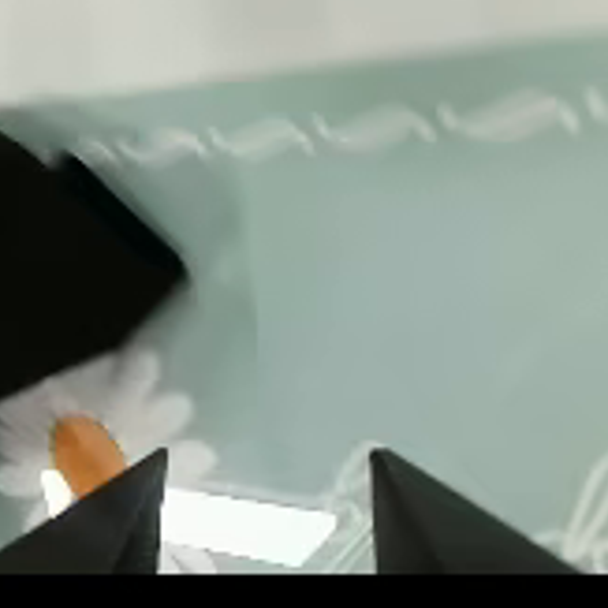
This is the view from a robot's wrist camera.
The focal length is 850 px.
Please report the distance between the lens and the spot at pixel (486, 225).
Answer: 22.2 cm
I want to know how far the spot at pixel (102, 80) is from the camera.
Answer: 27.2 cm
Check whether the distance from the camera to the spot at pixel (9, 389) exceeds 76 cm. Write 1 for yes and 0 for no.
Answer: 0
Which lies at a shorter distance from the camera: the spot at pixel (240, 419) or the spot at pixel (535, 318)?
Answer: the spot at pixel (535, 318)
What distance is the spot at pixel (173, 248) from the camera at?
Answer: 27.6 cm
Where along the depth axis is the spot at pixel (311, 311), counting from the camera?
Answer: 25.6 cm
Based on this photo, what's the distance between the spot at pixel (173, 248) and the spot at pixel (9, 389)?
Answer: 10.0 cm
